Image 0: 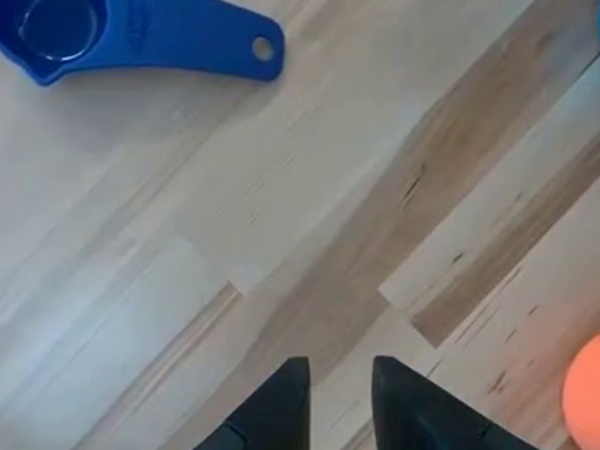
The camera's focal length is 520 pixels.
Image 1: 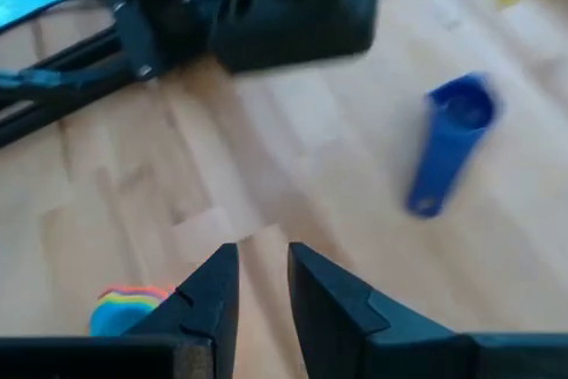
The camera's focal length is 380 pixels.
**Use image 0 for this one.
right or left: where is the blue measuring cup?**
left

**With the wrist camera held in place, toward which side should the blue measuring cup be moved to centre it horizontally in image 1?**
left

